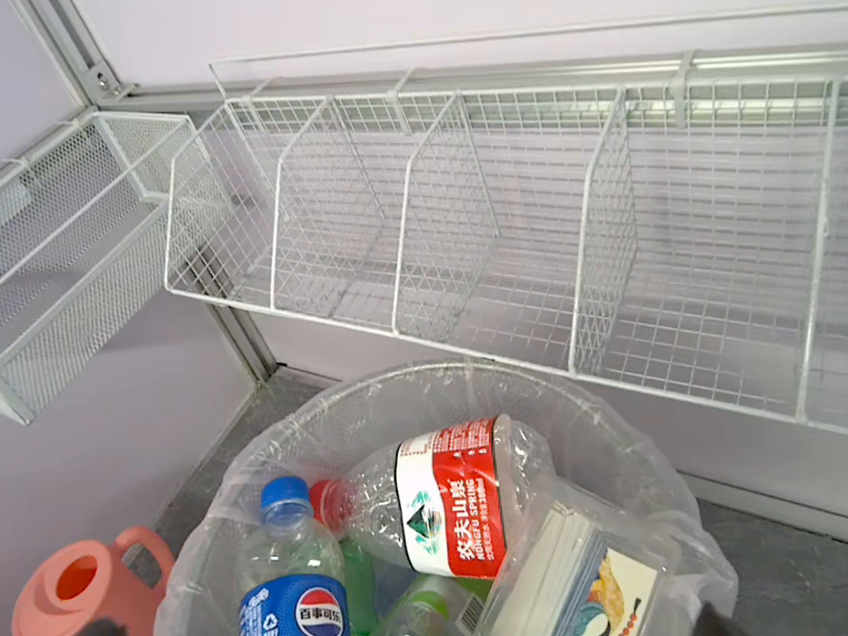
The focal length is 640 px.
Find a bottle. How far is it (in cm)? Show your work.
Location: (426, 503)
Endpoints: (394, 563), (467, 422)
Size in pixels = sqrt((467 - 394)**2 + (563 - 422)**2) = 159 px
Physical size ~ 8.7 cm
Depth = focal length * physical size / size in pixels = 640 * 8.7 / 159 = 35.0 cm
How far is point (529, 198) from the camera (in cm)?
47.5
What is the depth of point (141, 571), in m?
0.651
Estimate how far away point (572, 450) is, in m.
0.366
